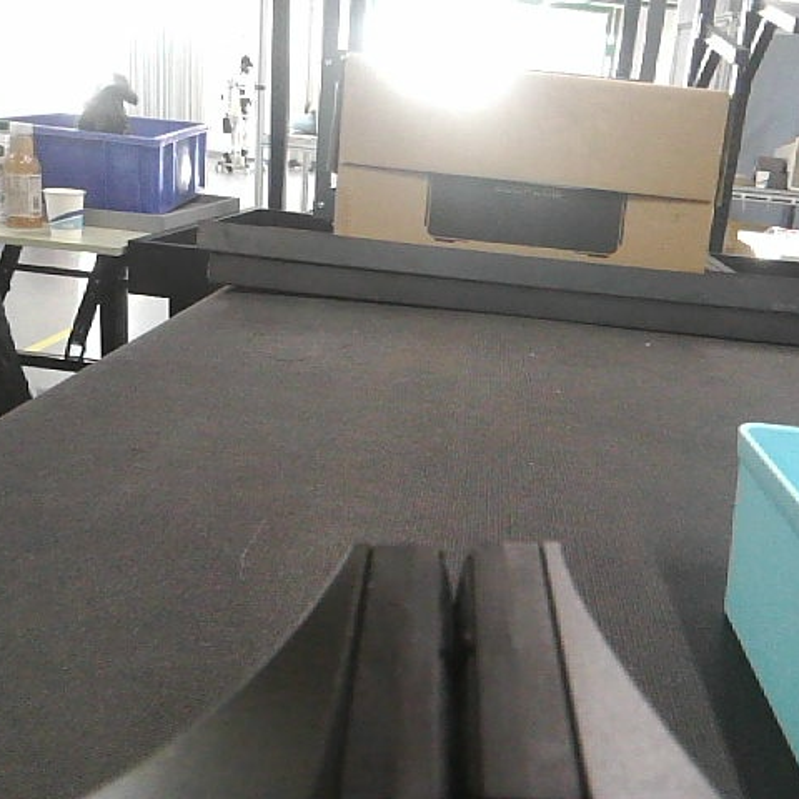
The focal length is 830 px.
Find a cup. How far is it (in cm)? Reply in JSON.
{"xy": [64, 207], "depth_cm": 169.9}
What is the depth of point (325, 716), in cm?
7.6
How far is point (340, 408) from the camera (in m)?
0.674
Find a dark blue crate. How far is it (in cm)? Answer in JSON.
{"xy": [99, 162], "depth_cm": 178.9}
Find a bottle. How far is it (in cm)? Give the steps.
Location: (22, 175)
Endpoints: (24, 124), (24, 227)
Size in pixels = 227 - 124 = 103 px
Physical size ~ 20.9 cm
Distance = focal length * physical size / size in pixels = 830 * 20.9 / 103 = 168.4 cm
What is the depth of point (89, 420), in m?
0.605
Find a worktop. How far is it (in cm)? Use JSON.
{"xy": [89, 238], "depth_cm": 162.1}
